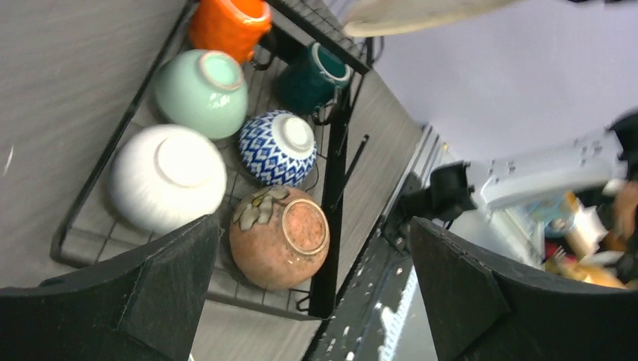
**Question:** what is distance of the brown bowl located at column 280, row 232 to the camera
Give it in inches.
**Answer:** The range from the camera to the brown bowl located at column 280, row 232 is 13.9 inches.

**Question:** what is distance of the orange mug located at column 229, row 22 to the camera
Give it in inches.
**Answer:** The range from the camera to the orange mug located at column 229, row 22 is 15.7 inches.

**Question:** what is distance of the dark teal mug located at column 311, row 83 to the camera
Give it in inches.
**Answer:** The range from the camera to the dark teal mug located at column 311, row 83 is 18.9 inches.

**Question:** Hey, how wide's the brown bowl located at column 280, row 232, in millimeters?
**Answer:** The brown bowl located at column 280, row 232 measures 116 millimeters across.

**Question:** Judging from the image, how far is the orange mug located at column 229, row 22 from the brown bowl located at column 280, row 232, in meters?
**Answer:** Going straight from the orange mug located at column 229, row 22 to the brown bowl located at column 280, row 232 covers 0.265 meters.

